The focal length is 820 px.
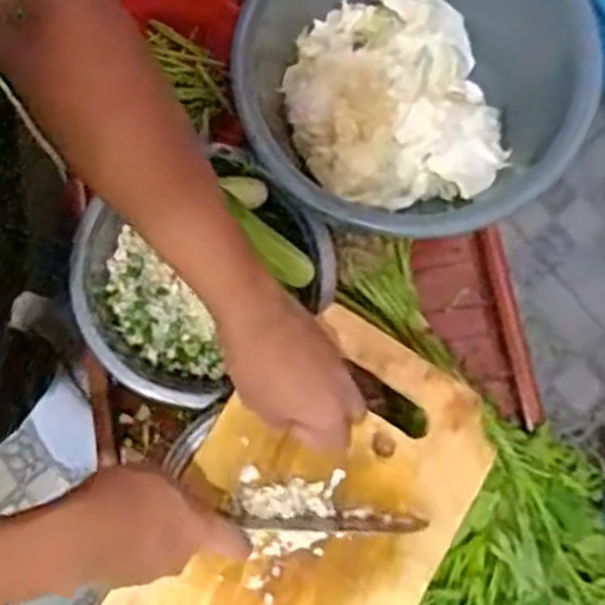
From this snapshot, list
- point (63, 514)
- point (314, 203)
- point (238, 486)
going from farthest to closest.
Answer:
point (314, 203), point (238, 486), point (63, 514)

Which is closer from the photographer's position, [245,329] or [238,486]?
[245,329]

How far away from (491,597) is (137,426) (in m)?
0.336

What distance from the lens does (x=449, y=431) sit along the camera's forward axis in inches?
24.77

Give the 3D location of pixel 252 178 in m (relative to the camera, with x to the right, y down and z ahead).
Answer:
(-0.045, -0.113, 0.728)

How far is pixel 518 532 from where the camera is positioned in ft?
2.442

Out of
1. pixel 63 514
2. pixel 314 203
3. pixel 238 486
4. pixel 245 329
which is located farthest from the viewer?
pixel 314 203

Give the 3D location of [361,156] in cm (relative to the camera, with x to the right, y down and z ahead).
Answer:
(5.2, -13.5, 74.8)

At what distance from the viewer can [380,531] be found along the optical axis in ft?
1.981

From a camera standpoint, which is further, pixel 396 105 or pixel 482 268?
pixel 482 268

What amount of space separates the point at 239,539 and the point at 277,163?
319 mm

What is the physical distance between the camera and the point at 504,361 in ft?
2.804

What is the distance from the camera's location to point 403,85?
0.755m

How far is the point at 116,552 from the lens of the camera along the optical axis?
49.3cm

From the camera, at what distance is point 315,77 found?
0.802 metres

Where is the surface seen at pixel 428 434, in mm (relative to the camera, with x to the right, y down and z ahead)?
(87, 91, 628)

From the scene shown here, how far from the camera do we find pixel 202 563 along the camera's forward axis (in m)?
0.596

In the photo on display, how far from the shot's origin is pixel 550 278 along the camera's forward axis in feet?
4.880

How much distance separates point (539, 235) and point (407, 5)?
79.1cm

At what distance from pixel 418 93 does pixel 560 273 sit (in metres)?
0.818

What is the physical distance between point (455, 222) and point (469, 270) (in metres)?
0.162

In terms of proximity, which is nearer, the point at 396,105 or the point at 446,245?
the point at 396,105

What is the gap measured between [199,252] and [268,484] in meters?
0.203
